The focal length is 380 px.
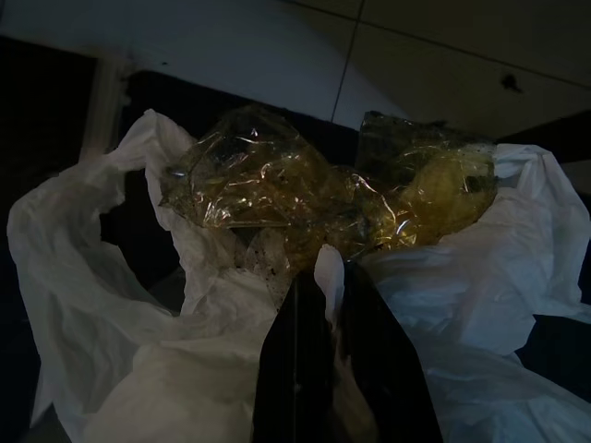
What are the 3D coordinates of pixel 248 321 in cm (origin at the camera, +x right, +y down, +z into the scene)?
(-1.5, 3.3, 11.9)

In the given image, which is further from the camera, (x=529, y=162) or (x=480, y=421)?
(x=529, y=162)

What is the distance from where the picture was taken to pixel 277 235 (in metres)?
0.117

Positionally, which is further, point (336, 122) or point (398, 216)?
point (336, 122)

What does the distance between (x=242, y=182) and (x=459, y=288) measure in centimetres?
7.4

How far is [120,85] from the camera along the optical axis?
672mm

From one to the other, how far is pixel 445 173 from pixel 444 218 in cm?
1.7

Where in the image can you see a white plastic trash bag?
(112, 278)

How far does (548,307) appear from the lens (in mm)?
119

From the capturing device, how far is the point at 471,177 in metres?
0.131

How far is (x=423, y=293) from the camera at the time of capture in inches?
4.42

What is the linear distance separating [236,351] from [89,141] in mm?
676

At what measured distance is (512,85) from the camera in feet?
2.312

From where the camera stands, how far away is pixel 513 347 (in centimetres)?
11.2

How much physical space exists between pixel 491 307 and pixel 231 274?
8.2cm

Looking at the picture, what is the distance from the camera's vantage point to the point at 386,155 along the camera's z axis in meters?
0.136

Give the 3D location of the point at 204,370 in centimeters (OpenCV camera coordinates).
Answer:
(-2.3, 3.9, 9.5)
